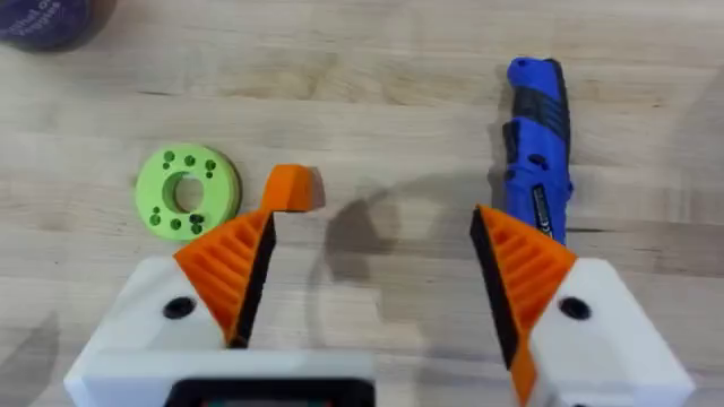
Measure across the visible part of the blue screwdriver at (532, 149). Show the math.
True span ≈ 4.9 cm
Edges: (506, 149), (569, 151)
Apparent span = √((569 - 506)² + (151 - 149)²) = 63 px
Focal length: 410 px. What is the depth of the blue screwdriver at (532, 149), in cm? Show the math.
Depth = focal length · true span / apparent span = 410 · 4.9 / 63 = 31.9 cm
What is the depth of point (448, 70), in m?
0.380
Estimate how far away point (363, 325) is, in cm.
37.4
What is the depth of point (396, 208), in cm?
37.7
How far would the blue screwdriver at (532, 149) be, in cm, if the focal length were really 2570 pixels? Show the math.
Depth = focal length · true span / apparent span = 2570 · 4.9 / 63 = 199.9 cm
